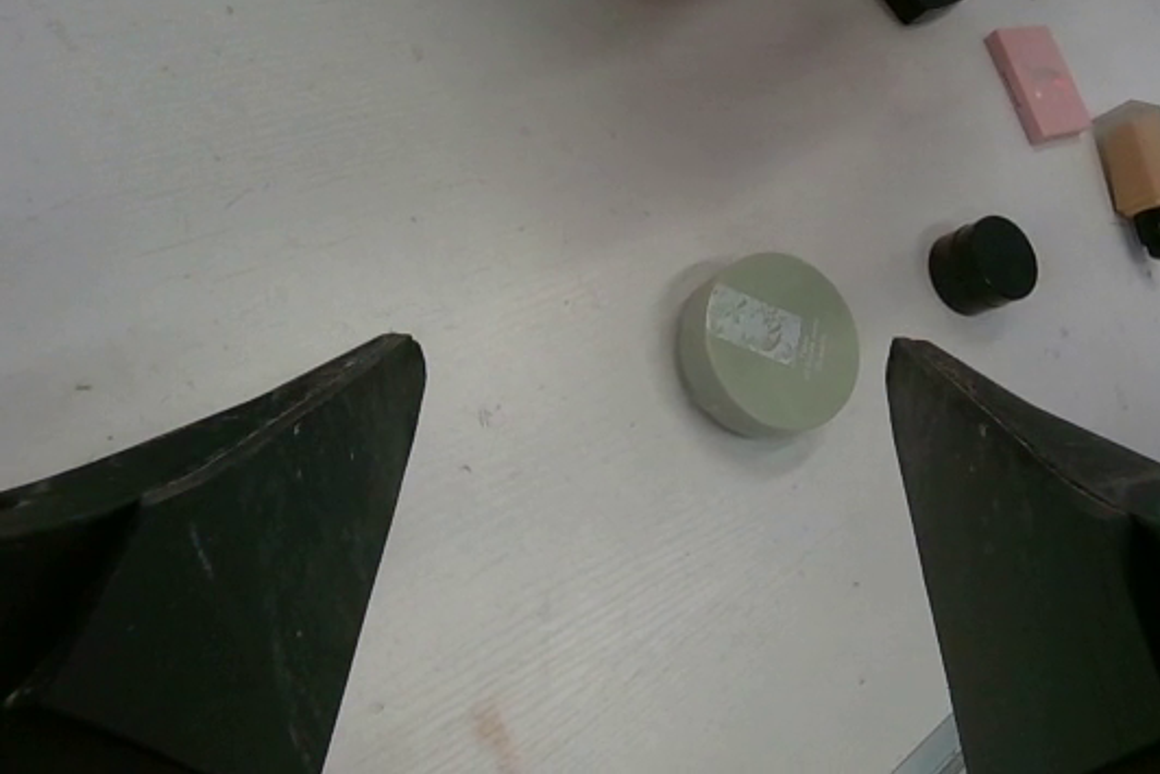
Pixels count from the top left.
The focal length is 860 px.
How wide is the compact, for grasping purposes? [millimetres] Roughly is fine. Digits only.
79

Give me the depth of the compact. [millimetres] Roughly is fine. Digits only.
350

